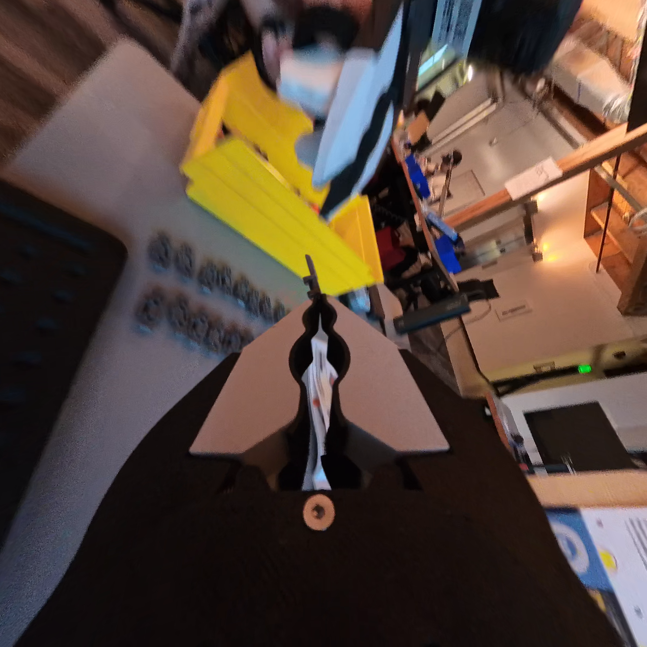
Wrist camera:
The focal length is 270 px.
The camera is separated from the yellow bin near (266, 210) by 31.5 centimetres.
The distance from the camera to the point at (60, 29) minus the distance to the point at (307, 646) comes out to 99.7 centimetres.
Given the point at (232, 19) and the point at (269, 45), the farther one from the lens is the point at (232, 19).
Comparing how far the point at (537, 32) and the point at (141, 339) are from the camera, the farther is the point at (141, 339).
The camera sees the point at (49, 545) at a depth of 14.3 centimetres.
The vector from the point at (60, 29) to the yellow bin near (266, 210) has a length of 153.7 centimetres.
